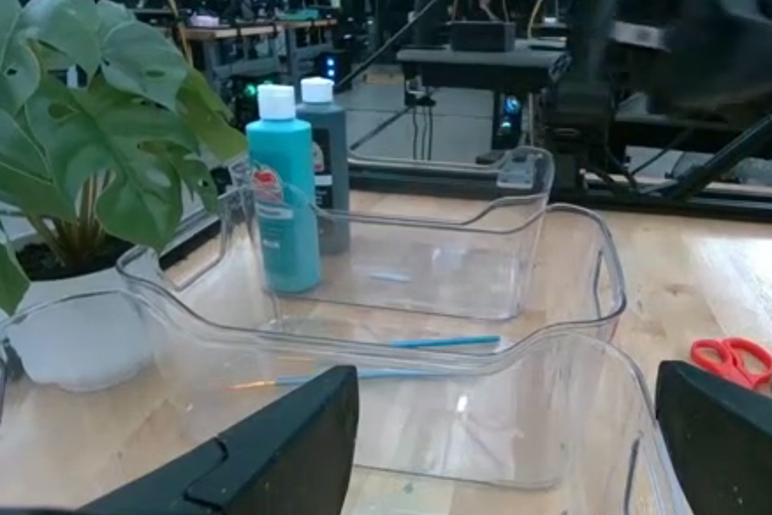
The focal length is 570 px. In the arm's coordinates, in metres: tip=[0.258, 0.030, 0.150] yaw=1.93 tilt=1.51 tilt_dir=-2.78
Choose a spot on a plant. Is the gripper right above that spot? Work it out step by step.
Plant: pixel (81, 152)
Where the gripper would land: below the image
Gap right in the image ≈ -0.181 m
Gap up in the image ≈ 0.165 m
Image right, in the arm's axes = (cos(yaw), sin(yaw)) = (cos(1.93), sin(1.93)) = (-0.352, 0.936)
Image up, in the arm's axes = (-sin(yaw), cos(yaw)) = (-0.936, -0.352)
Move = gap right × image right + gap up × image up = -0.181 × (-0.352, 0.936) + 0.165 × (-0.936, -0.352) = (-0.091, -0.227) m
New position = tip + move = (0.258, 0.030) + (-0.091, -0.227) = (0.167, -0.197) m
Length of the move = √((-0.091)² + (-0.227)²) = 0.245 m
Lined up (within 0.02 m)? 0.245 ≥ 0.02, so no
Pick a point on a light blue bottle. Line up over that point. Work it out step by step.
Light blue bottle: pixel (280, 143)
Where the gripper would land: below the image
Gap right in the image ≈ -0.142 m
Gap up in the image ≈ 0.344 m
Image right, in the arm's axes = (cos(yaw), sin(yaw)) = (cos(1.93), sin(1.93)) = (-0.352, 0.936)
Image up, in the arm's axes = (-sin(yaw), cos(yaw)) = (-0.936, -0.352)
Move = gap right × image right + gap up × image up = -0.142 × (-0.352, 0.936) + 0.344 × (-0.936, -0.352) = (-0.272, -0.254) m
New position = tip + move = (0.258, 0.030) + (-0.272, -0.254) = (-0.014, -0.224) m
Length of the move = √((-0.272)² + (-0.254)²) = 0.372 m
Lined up to begin with (within 0.02 m)? 0.372 ≥ 0.02, so no
